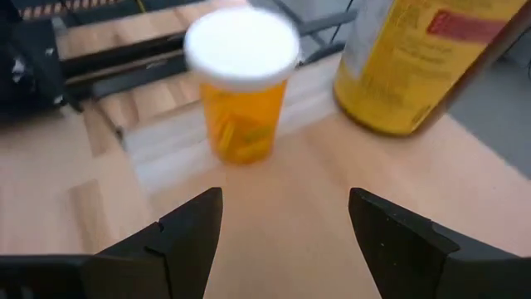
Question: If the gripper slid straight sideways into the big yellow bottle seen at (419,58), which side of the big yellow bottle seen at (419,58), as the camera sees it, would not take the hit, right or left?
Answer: right

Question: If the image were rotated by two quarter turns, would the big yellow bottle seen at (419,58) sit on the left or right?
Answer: left

